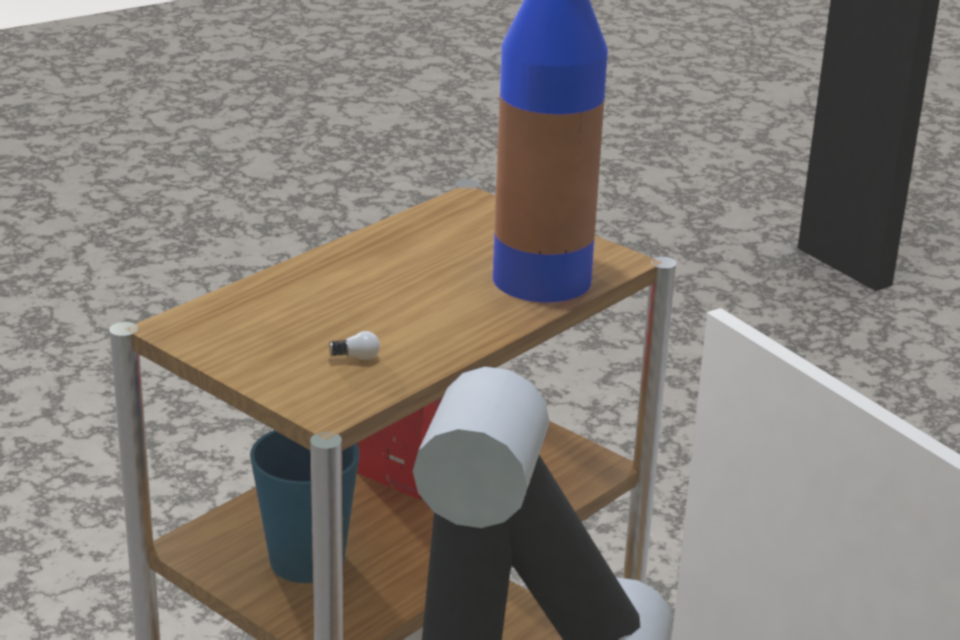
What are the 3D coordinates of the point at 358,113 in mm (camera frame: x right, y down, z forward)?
(-364, -618, 5112)

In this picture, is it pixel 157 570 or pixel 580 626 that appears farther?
pixel 157 570

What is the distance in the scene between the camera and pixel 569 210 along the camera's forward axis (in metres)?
1.241

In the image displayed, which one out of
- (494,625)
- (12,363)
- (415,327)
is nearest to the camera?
(494,625)

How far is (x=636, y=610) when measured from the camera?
1034mm

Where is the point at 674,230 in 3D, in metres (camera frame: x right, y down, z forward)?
(0.508, -0.234, 4.463)

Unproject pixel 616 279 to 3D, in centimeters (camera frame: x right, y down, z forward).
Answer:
(10.5, -3.1, 131.1)

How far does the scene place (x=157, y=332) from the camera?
121.5 cm

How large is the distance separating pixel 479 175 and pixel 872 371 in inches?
53.48

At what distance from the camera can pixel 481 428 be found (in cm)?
89.5

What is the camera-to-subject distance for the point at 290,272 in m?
1.304

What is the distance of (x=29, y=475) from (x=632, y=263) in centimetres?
230.1

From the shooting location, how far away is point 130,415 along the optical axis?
124.1 centimetres

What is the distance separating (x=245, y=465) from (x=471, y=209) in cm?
210.3

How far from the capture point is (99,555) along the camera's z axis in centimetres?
315.2

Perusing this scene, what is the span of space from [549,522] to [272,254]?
11.066 ft

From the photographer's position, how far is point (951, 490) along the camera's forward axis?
1.665m

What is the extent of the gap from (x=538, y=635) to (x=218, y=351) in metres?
0.488

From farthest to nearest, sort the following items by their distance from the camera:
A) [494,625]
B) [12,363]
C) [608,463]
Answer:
[12,363] → [608,463] → [494,625]

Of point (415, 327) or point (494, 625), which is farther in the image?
point (415, 327)

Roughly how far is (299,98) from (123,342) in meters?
4.062

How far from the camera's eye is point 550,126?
120.7cm
